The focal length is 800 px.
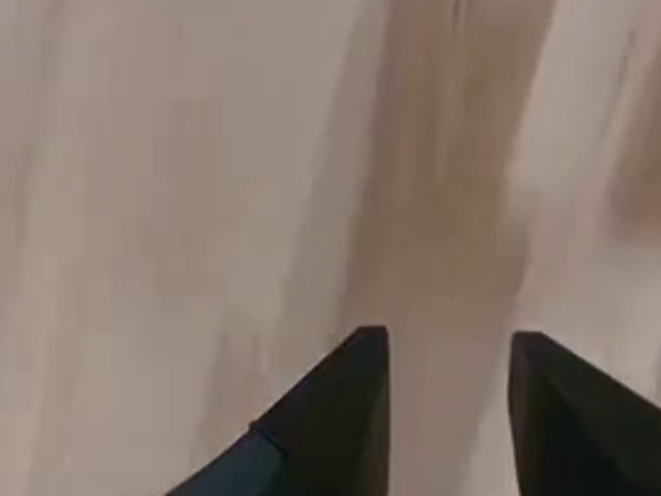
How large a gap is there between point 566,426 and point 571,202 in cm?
11.3

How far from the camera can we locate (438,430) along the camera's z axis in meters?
0.198

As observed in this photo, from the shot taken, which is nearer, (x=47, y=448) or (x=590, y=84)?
(x=590, y=84)

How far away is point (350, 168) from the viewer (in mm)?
188

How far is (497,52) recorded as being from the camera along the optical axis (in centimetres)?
18.1

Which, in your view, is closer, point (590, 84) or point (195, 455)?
point (590, 84)

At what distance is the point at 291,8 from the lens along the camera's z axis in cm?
18.3

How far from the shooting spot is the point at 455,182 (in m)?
0.187

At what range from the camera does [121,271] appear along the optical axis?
0.197 meters

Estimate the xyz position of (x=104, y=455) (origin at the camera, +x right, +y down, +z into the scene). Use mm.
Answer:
(-56, 52, 205)

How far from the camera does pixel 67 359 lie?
0.202m

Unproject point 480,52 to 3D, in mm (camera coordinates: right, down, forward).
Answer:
(35, -45, 181)

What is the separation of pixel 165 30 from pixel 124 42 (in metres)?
0.010

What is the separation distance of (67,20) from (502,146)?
0.344 ft

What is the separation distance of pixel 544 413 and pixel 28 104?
149mm

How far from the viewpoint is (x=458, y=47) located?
18.1cm

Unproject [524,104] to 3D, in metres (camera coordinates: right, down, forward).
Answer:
(0.045, -0.034, 0.182)

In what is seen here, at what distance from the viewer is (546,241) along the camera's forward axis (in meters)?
0.187

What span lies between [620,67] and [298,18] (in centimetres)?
7.5

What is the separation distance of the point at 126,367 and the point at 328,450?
14.0 centimetres

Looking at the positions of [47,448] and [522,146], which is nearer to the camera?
[522,146]
